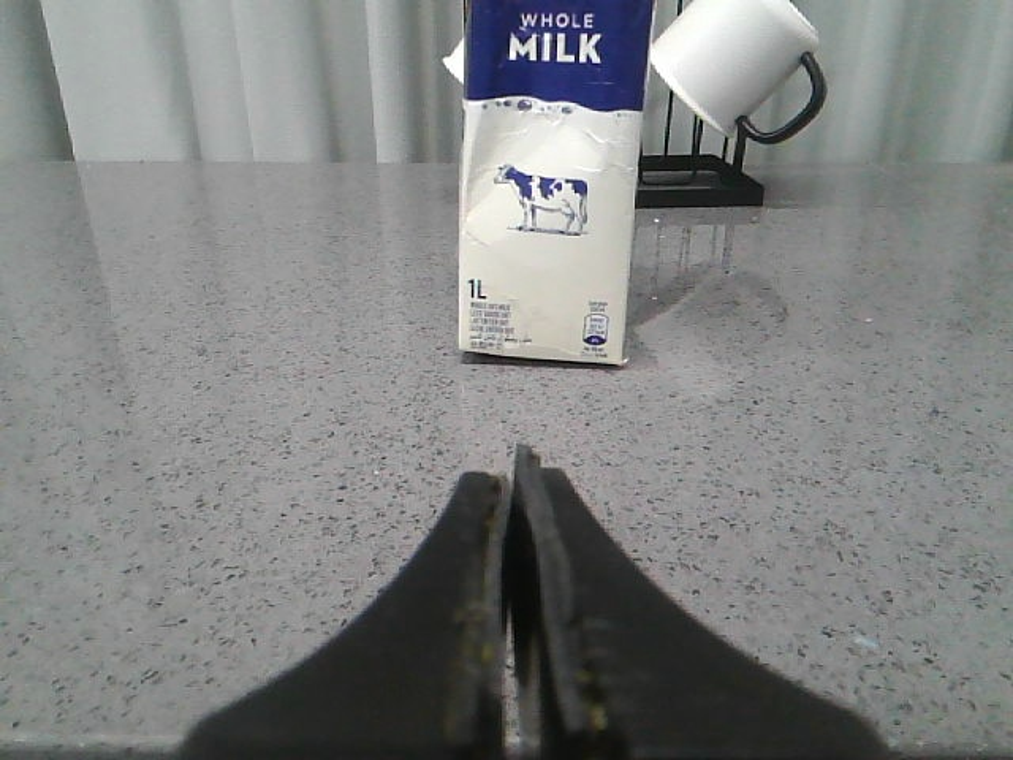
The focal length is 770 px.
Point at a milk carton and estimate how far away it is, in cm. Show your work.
Location: (557, 67)
Opposite edges: (461, 171), (635, 182)
Apparent size = sqrt((635 - 461)^2 + (182 - 171)^2) = 174 px
Physical size: about 7.1 cm
Depth = focal length * physical size / apparent size = 770 * 7.1 / 174 = 31.4 cm
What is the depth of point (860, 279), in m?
0.453
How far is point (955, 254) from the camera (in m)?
0.492
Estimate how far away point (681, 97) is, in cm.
54.7
